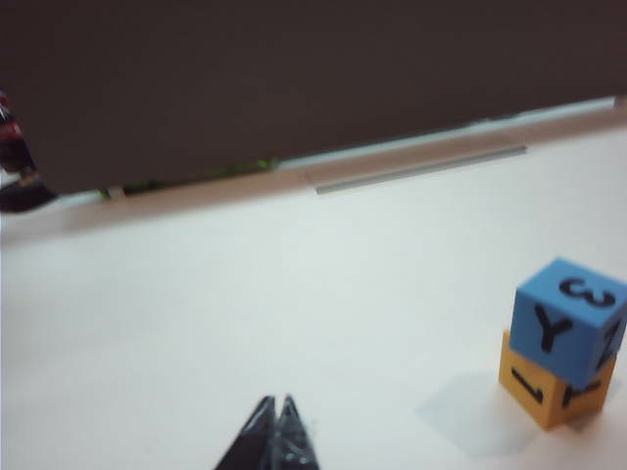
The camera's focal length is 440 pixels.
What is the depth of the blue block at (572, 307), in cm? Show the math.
Real span ≈ 6.9 cm
Endpoints: (547, 369), (588, 269)
Apparent span = √((588 - 547)² + (369 - 269)²) = 108 px
Depth = focal length · real span / apparent span = 440 · 6.9 / 108 = 28.1 cm
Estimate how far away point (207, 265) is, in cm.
53.8
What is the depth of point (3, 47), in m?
0.608
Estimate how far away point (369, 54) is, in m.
0.727
